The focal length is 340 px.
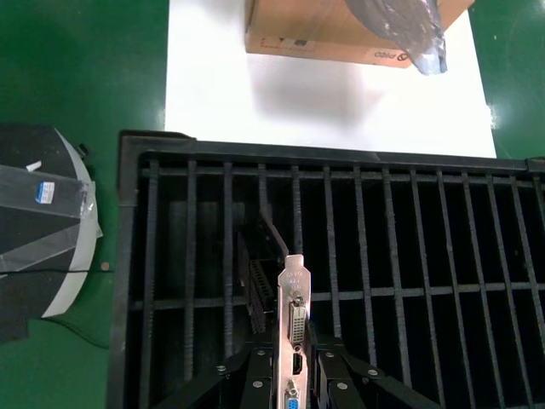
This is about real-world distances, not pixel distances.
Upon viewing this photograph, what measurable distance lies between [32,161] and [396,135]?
2.884 feet

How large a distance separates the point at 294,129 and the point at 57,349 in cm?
95.9

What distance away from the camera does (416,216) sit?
415 mm

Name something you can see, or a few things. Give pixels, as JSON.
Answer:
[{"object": "graphics card", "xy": [294, 310]}, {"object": "dark board", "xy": [255, 281]}]

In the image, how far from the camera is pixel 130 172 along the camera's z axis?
1.076 feet

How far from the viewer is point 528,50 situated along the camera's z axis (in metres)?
1.667

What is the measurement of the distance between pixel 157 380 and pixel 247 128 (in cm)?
36.2

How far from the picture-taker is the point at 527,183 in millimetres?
460

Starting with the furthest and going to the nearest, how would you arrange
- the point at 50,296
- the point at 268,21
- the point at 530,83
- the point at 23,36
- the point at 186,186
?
the point at 530,83 > the point at 23,36 > the point at 50,296 > the point at 268,21 > the point at 186,186

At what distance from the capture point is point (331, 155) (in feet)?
1.269

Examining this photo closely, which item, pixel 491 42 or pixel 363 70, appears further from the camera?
pixel 491 42

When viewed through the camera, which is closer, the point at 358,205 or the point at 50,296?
the point at 358,205

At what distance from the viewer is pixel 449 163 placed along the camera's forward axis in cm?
41.9

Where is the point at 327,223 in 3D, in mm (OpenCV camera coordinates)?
(61, 20, 386)

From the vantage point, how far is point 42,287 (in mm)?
826

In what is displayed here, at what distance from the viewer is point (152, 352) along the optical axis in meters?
0.325

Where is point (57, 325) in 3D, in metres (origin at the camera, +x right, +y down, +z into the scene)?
(-0.641, 0.350, 0.976)

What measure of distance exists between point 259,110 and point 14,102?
3.384ft
